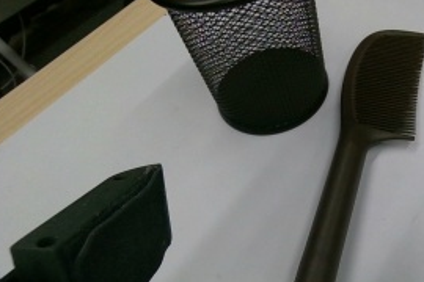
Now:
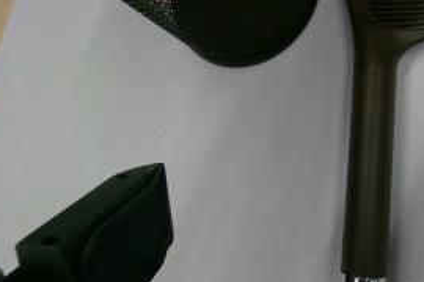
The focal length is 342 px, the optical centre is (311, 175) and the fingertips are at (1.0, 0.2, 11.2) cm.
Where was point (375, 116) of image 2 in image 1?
[345, 176]
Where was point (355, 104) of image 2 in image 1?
[332, 166]
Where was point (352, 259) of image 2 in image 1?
[306, 272]
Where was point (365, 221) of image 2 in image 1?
[322, 245]
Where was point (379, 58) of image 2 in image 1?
[355, 141]
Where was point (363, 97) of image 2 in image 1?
[339, 162]
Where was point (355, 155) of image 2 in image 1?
[324, 198]
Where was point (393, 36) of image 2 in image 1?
[367, 131]
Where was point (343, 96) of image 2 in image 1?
[324, 167]
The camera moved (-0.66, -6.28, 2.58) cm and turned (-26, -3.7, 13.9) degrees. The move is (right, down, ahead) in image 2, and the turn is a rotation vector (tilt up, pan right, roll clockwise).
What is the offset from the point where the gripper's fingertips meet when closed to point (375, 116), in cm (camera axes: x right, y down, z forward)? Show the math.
In image 1: (345, 176)
Lens distortion: small
With the camera's turn undone = (345, 176) rotated by (26, 3.7, -13.9) degrees = (351, -3)
Disparity in y = -3 - 116 = -119 px
Pixels from centre = -3 - 175 = -178 px
Depth = (focal length × move down - pixels from centre × move ahead) / disparity = (342 × (-6.28) - (-178) × 2.58) / (-119) = (-2147.76 - (-459.24)) / (-119) = -1688.52 / (-119) = 14.2 cm
Right of the camera = (x - centre x) × depth / focal length = (375 - 311) × 14.2 / 342 = 2.7 cm
Down from the camera = (y - centre y) × depth / focal length = (116 - 175) × 14.2 / 342 = -2.4 cm
Offset = (right, down, depth) - fingertips = (2.7, -2.4, 14.2) - (1.0, 0.2, 11.2) = (1.7, -2.6, 3.0) cm
Between the fingers? no
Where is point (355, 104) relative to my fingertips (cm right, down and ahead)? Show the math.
In image 1: (332, 166)
Lens distortion: small
With the camera's turn undone = (332, 166) rotated by (26, 3.7, -13.9) degrees = (335, -11)
Disparity in y = -11 - 104 = -115 px
Pixels from centre = -11 - 175 = -186 px
Depth = (focal length × move down - pixels from centre × move ahead) / disparity = (342 × (-6.28) - (-186) × 2.58) / (-115) = (-2147.76 - (-479.88)) / (-115) = -1667.88 / (-115) = 14.5 cm
Right of the camera = (x - centre x) × depth / focal length = (355 - 311) × 14.5 / 342 = 1.9 cm
Down from the camera = (y - centre y) × depth / focal length = (104 - 175) × 14.5 / 342 = -3.0 cm
Offset = (right, down, depth) - fingertips = (1.9, -3.0, 14.5) - (1.0, 0.2, 11.2) = (0.9, -3.2, 3.3) cm
Between the fingers? no
